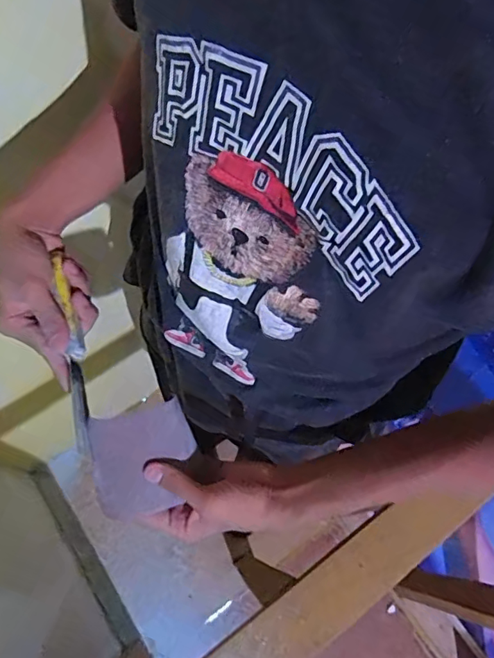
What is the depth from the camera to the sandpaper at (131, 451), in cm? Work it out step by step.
Edge pixels: (143, 403), (143, 517)
Actual span across the view ~ 10.1 cm
Span in the image = 517 - 403 = 114 px
Focal length ~ 510 px
Distance = focal length * actual span / span in the image = 510 * 10.1 / 114 = 45.2 cm
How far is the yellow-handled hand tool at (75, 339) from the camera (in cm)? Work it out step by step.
Edge pixels: (61, 250), (88, 452)
Actual span across the view ~ 17.9 cm
Span in the image = sqrt((88 - 61)**2 + (452 - 250)**2) = 204 px
Distance = focal length * actual span / span in the image = 510 * 17.9 / 204 = 44.8 cm
